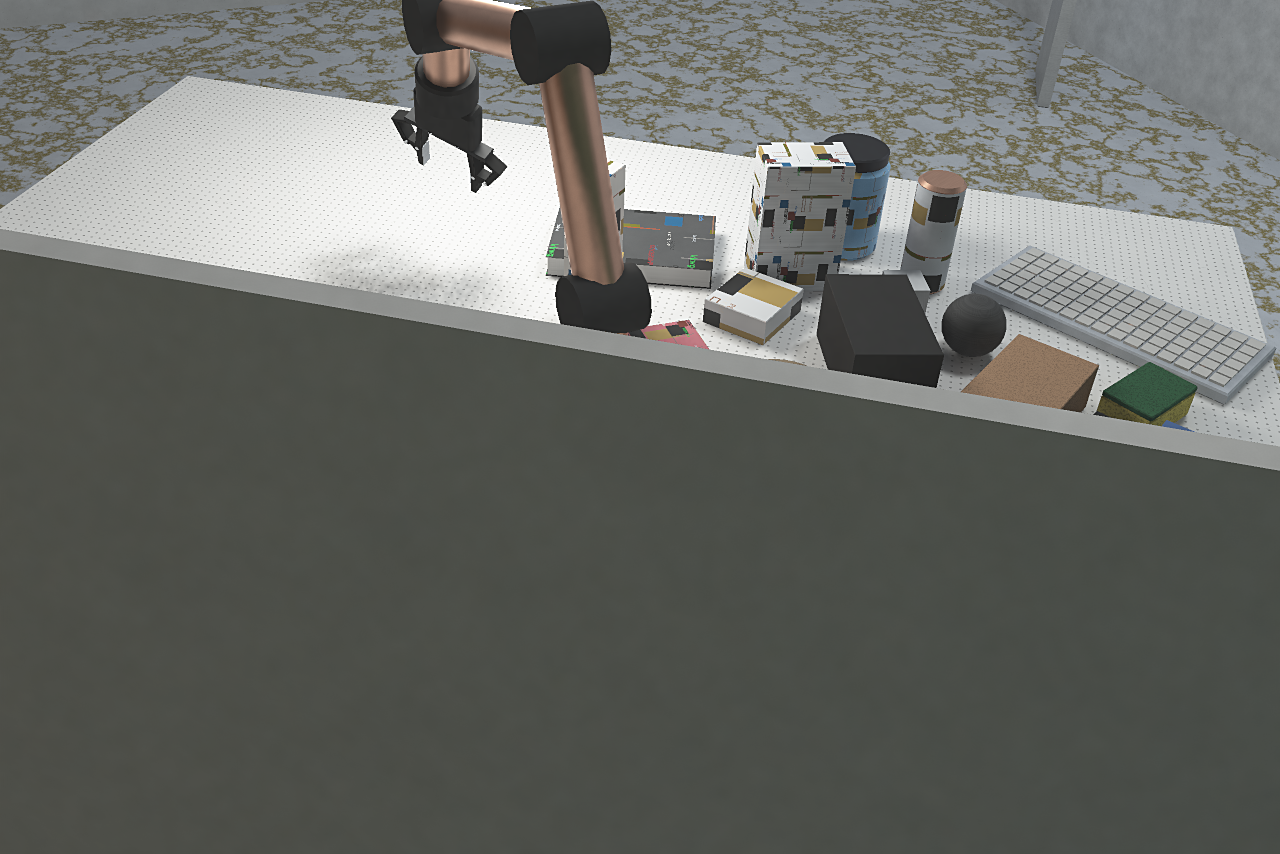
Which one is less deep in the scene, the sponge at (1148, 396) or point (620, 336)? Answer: point (620, 336)
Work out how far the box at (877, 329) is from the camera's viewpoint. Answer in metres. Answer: 1.22
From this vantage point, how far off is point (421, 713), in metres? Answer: 0.85
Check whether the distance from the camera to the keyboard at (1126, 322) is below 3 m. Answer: yes
